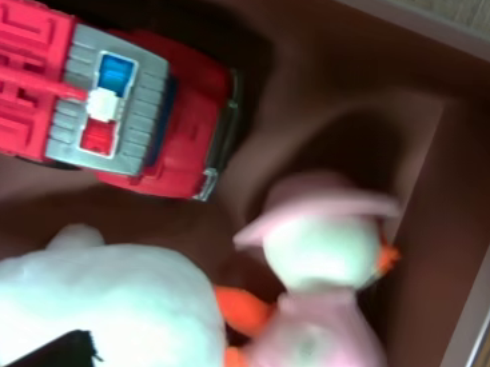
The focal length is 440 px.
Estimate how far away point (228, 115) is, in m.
0.163
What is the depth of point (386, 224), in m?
0.210
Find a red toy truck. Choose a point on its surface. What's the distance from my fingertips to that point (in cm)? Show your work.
Where the fingertips would meet: pixel (298, 353), depth ≈ 9.5 cm
Red toy truck: pixel (63, 94), depth ≈ 12.3 cm
Ahead = object depth - fingertip depth = 12.3 - 9.5 = 2.8 cm
Right of the fingertips ≈ -6.7 cm
Down from the fingertips ≈ -6.4 cm
Total distance = √(ahead² + right² + down²) = √(2.8² + (-6.7)² + (-6.4)²) = 9.7 cm
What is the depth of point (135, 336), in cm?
14.2
